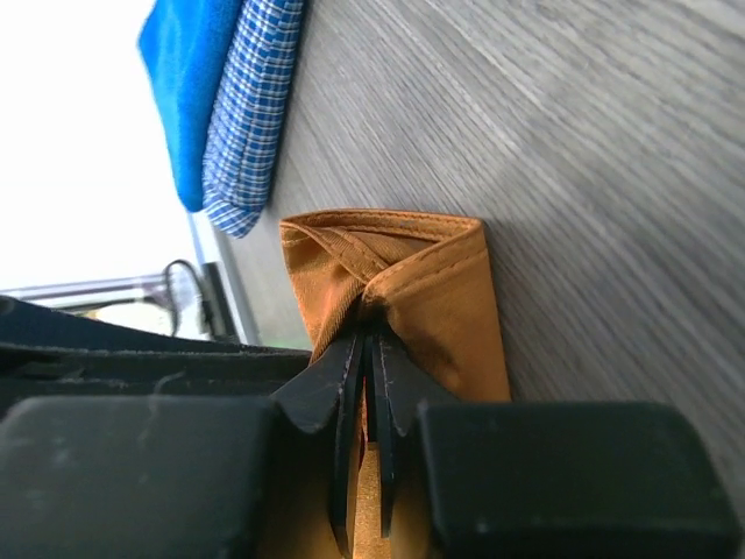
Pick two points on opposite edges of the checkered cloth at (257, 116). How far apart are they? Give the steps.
True span ≈ 3.4 cm
Opposite edges: (215, 108), (282, 121)
Span in pixels = √((282 - 215)² + (121 - 108)²) = 68 px
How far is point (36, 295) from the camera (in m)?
0.582
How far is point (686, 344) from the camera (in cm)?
7.5
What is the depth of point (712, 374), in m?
0.072
